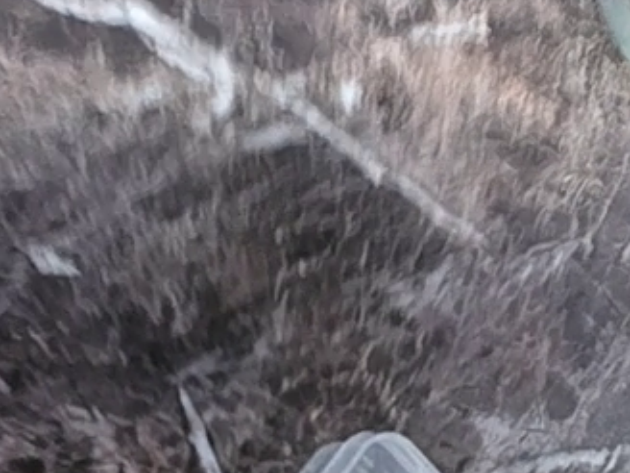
Query: Of the two, the point at (169, 397) and the point at (456, 20), which one is farther back?
Result: The point at (456, 20).
Query: Find the distance between the point at (233, 358) and the camera. A rough figure will do.
Result: 15 centimetres.
Query: Which is nearer to us in this shot, the point at (250, 45) or the point at (29, 137)?
Result: The point at (29, 137).
Query: depth check: the point at (333, 350) vs the point at (513, 381), which is farther
Result: The point at (513, 381).
Query: How far apart, point to point, are the point at (333, 350) and the point at (29, 137)? A rough figure will do.
Result: 9 centimetres.
